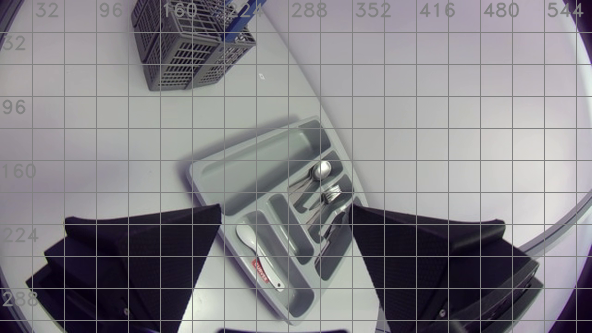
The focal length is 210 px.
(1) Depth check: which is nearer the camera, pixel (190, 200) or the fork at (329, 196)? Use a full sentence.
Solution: Depth-wise, of pixel (190, 200) and the fork at (329, 196), the nearer is pixel (190, 200).
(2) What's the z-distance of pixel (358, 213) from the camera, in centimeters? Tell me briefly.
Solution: The depth of pixel (358, 213) is 9.2 cm.
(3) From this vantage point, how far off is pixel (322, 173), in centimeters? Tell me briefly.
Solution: Pixel (322, 173) appears at a camera distance of 48.8 cm.
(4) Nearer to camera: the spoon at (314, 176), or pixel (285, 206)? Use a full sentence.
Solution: Between the spoon at (314, 176) and pixel (285, 206), the one that comes first in depth is pixel (285, 206).
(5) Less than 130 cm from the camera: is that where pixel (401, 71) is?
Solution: yes
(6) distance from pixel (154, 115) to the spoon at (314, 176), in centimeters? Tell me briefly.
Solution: Pixel (154, 115) and the spoon at (314, 176) are 35.5 cm apart.
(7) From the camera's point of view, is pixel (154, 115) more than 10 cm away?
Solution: yes
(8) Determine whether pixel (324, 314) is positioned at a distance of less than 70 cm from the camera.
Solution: yes
